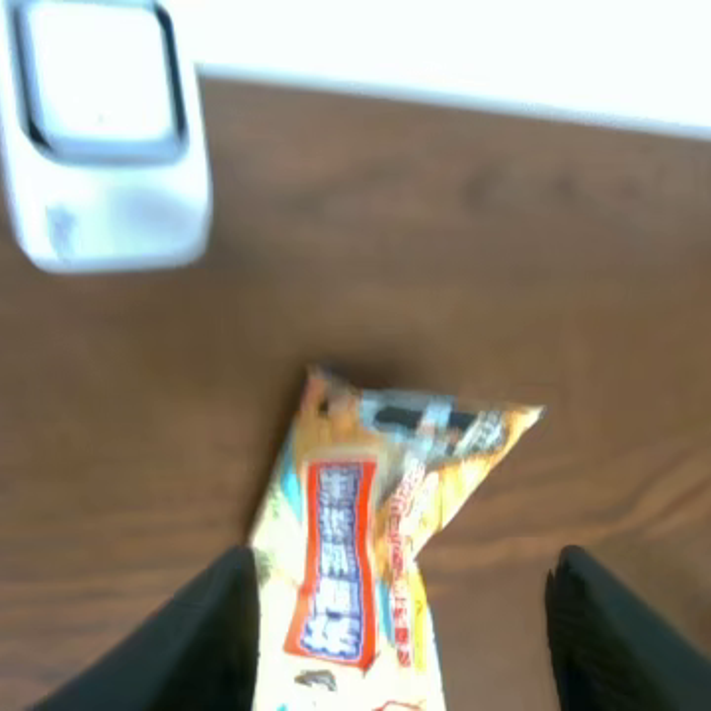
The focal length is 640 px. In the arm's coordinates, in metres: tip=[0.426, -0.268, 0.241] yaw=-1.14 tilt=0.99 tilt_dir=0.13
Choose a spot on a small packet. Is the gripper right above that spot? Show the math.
Small packet: pixel (392, 453)
Spot straight below the gripper: (172, 648)
Gap right in the picture ≈ 0.070 m
Gap up in the picture ≈ 0.078 m
Picture right, in the arm's axes = (cos(yaw), sin(yaw)) = (cos(-1.14), sin(-1.14)) = (0.418, -0.909)
Picture up, in the arm's axes = (-sin(yaw), cos(yaw)) = (0.909, 0.418)
Move = gap right × picture right + gap up × picture up = 0.070 × (0.418, -0.909) + 0.078 × (0.909, 0.418) = (0.100, -0.031) m
Target = tip + move = (0.426, -0.268) + (0.100, -0.031) = (0.526, -0.299) m
Distance to move = √(0.100² + (-0.031)²) = 0.105 m
Lined up (within 0.02 m)? 0.105 ≥ 0.02, so no
